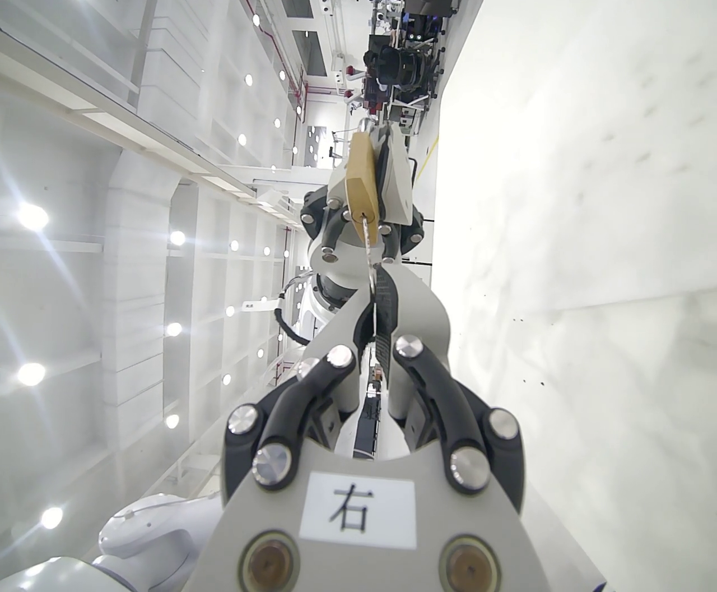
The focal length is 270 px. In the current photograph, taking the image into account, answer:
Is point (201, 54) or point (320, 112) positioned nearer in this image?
point (201, 54)

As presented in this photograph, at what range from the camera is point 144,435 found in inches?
129.81

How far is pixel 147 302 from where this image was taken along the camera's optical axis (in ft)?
10.993

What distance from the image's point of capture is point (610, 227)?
0.524 ft

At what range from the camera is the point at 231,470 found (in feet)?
0.202

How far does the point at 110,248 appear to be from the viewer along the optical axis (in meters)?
2.935

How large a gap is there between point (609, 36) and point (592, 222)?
0.120 meters

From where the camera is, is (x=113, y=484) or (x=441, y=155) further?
(x=113, y=484)

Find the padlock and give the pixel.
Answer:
(361, 175)

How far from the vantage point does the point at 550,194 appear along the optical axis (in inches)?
8.57

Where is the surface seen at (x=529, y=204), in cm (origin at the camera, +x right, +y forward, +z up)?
(16.1, 25.0, 7.5)

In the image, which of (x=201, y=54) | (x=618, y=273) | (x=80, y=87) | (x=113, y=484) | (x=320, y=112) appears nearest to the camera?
(x=618, y=273)

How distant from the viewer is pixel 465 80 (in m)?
0.427

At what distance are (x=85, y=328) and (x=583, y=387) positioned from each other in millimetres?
4045

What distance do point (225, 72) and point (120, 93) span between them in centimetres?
197.9

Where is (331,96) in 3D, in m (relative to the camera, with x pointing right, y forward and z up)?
(-0.598, 5.832, 4.170)

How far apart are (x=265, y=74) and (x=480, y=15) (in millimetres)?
6279

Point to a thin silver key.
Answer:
(368,257)

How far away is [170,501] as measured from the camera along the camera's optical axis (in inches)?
16.55
